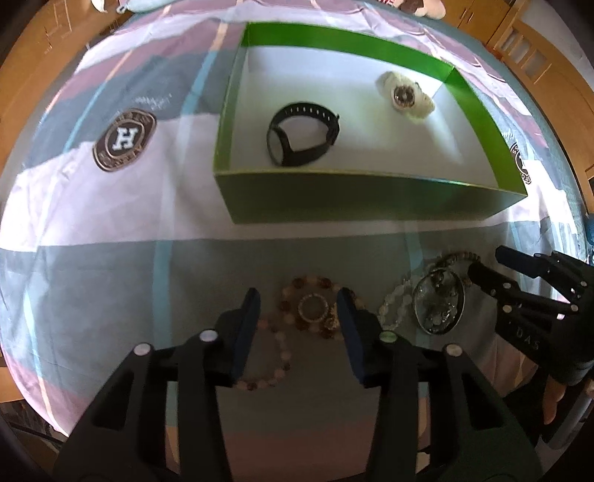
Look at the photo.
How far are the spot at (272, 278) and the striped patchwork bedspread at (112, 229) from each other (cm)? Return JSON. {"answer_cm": 14.9}
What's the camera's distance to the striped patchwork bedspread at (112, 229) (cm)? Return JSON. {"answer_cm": 15.2}
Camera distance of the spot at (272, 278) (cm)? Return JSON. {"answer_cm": 16.1}
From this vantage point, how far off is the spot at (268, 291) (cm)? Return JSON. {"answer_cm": 15.8}
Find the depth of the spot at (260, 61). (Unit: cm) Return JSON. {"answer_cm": 20.7}
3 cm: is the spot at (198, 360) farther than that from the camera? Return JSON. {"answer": true}
